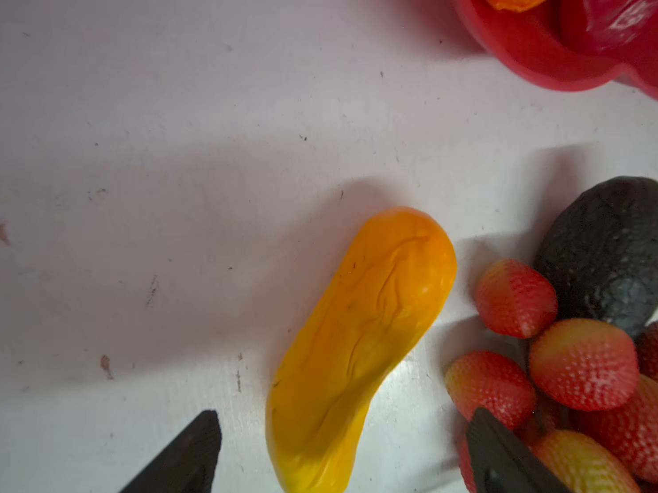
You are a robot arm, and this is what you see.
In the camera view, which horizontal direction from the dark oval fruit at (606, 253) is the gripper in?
Left.
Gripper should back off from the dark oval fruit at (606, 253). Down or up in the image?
Down.
